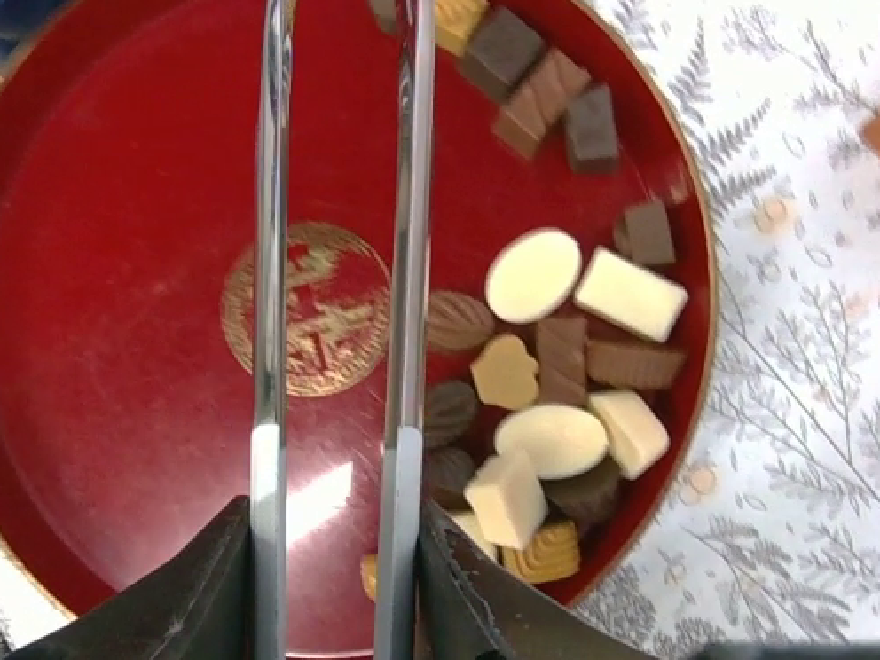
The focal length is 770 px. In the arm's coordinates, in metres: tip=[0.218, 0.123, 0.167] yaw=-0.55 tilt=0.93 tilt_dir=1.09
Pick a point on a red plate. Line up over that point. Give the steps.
Red plate: pixel (94, 268)
Going straight down, the gripper lands at: (379, 486)
Gap right in the image ≈ -0.118 m
Gap up in the image ≈ 0.091 m
Image right, in the arm's axes = (cos(yaw), sin(yaw)) = (cos(-0.55), sin(-0.55)) = (0.853, -0.523)
Image up, in the arm's axes = (-sin(yaw), cos(yaw)) = (0.523, 0.853)
Move = gap right * image right + gap up * image up = -0.118 * (0.853, -0.523) + 0.091 * (0.523, 0.853) = (-0.053, 0.139) m
Target = tip + move = (0.218, 0.123) + (-0.053, 0.139) = (0.165, 0.262) m
Distance to move = sqrt((-0.053)^2 + 0.139^2) = 0.149 m
Lined up before the move (within 0.02 m)? 0.149 >= 0.02, so no
